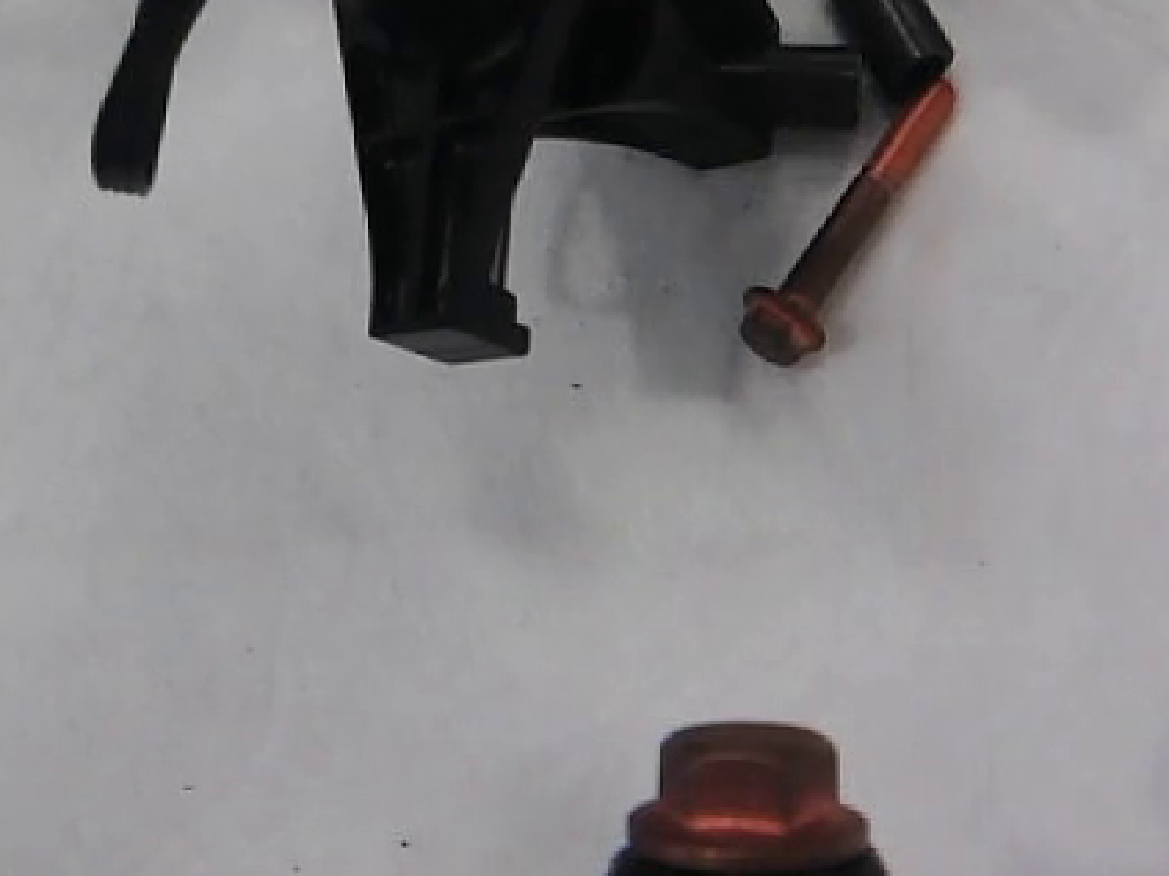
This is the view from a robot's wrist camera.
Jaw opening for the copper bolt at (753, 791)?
Approximately 1.5 centimeters.

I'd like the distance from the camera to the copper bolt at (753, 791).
Roughly 10.4 centimeters from the viewpoint.

